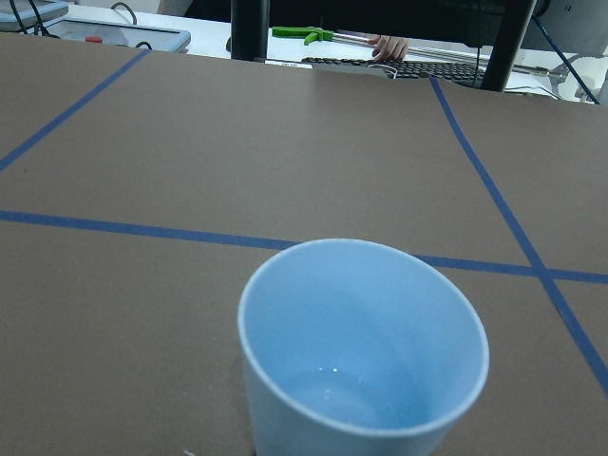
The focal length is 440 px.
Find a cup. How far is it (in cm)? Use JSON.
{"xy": [366, 351], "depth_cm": 18.8}
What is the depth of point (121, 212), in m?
0.302
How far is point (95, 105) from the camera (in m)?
0.438
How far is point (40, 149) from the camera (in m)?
0.357
